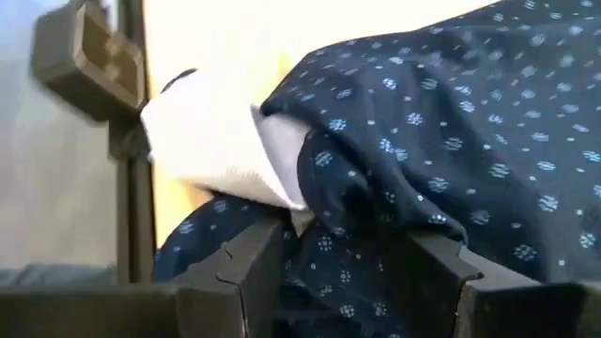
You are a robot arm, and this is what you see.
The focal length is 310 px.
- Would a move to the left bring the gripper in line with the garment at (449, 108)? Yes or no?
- No.
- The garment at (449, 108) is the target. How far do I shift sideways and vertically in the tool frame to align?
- Move the gripper 3.9 centimeters to the right and 3.9 centimeters up.
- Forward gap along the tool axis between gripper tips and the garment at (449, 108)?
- Around 0.9 centimeters to go.
